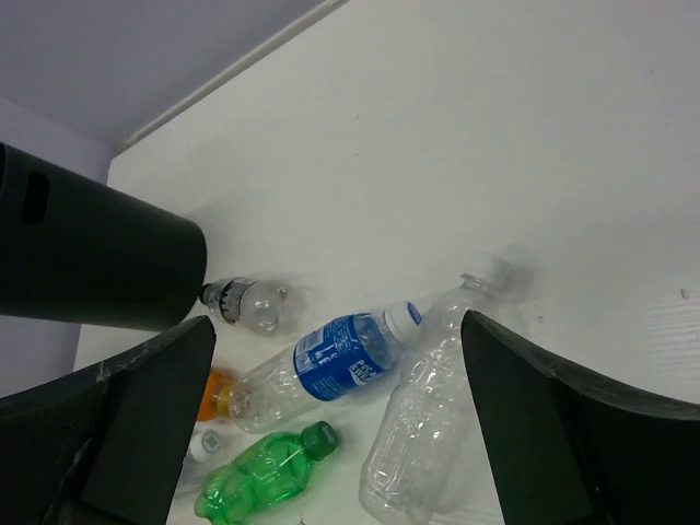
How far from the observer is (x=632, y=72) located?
1.090 ft

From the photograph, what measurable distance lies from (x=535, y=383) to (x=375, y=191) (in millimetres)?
385

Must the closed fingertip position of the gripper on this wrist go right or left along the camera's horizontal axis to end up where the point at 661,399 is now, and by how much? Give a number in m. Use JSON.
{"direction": "right", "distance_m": 0.059}

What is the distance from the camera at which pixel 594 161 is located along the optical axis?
0.33m

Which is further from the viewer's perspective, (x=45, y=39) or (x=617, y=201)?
(x=45, y=39)

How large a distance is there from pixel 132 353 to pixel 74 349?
0.87 m

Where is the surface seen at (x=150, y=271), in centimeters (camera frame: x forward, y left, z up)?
(55.0, 25.8, -0.8)

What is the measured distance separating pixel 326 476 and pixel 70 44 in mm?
773

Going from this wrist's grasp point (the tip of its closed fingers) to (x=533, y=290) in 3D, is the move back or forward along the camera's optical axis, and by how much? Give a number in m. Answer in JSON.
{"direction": "forward", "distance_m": 0.188}

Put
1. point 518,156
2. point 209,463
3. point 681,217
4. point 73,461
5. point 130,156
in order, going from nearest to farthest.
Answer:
1. point 73,461
2. point 681,217
3. point 518,156
4. point 209,463
5. point 130,156

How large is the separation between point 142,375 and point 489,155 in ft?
1.18

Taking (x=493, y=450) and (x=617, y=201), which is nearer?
(x=493, y=450)

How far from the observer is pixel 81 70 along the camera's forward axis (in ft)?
2.49

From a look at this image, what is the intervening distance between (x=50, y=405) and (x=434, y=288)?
0.34 meters

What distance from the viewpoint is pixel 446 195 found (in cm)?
40.5

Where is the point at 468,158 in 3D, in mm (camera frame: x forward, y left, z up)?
(402, -108, 100)

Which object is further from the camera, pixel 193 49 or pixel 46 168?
pixel 193 49

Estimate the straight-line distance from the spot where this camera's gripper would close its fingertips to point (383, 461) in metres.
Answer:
0.23

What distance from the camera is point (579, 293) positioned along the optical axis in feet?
1.04

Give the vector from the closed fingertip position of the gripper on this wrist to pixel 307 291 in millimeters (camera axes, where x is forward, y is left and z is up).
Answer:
(333, 44, -9)

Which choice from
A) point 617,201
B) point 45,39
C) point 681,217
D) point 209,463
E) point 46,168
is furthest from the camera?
point 45,39

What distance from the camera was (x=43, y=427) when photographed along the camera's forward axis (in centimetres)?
6.7

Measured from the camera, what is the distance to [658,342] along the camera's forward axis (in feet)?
0.92

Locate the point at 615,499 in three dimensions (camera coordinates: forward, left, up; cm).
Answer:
(6.5, -4.0, -3.6)

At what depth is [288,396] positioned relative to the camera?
16.49 inches

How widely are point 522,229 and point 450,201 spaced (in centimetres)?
7.4

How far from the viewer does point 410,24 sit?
1.614 ft
